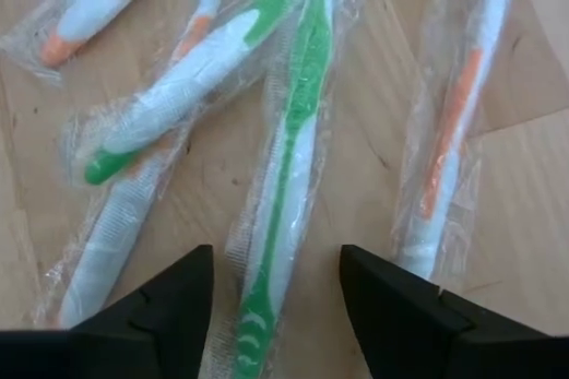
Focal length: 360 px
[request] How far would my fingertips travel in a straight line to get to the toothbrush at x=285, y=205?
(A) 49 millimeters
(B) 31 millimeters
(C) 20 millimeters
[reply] C
